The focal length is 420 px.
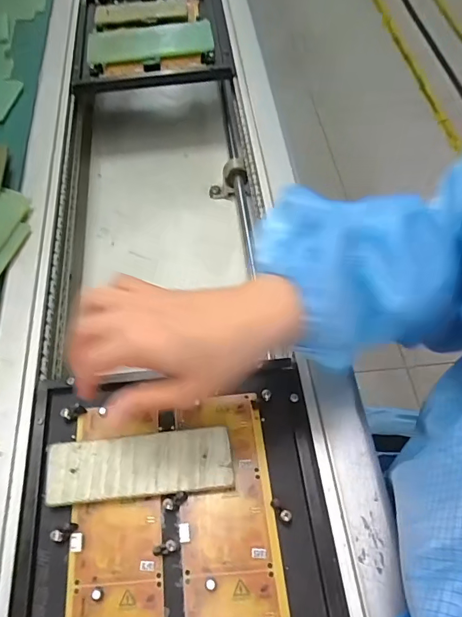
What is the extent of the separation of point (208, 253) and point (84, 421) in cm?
33.5

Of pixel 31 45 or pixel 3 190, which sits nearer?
pixel 3 190

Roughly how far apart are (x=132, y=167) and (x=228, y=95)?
0.182m

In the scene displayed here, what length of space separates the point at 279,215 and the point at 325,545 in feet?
0.790

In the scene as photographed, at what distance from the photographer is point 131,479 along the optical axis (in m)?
0.311

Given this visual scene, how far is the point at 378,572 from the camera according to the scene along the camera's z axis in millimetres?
283

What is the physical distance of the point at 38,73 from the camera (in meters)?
0.654

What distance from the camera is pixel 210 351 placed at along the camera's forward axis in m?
0.253

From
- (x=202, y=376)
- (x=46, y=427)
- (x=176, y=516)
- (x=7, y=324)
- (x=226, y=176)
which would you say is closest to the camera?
(x=202, y=376)

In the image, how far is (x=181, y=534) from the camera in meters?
0.296

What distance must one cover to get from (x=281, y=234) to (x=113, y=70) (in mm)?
504

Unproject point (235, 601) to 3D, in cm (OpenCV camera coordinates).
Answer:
(0.4, 21.0, 27.5)

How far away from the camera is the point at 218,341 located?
253 millimetres

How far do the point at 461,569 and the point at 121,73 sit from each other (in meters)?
0.698

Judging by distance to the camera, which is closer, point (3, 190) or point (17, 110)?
point (3, 190)

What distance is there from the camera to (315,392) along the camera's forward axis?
35.7 centimetres

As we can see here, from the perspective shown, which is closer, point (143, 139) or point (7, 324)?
point (7, 324)

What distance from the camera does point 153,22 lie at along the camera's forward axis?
0.710 meters

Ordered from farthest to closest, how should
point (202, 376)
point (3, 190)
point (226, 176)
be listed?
point (226, 176)
point (3, 190)
point (202, 376)

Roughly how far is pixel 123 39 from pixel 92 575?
726 millimetres

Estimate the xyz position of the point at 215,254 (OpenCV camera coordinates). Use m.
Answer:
(-0.024, -0.072, 0.620)

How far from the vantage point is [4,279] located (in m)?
0.434

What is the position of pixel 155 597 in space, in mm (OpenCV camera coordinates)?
(-55, 210, 276)
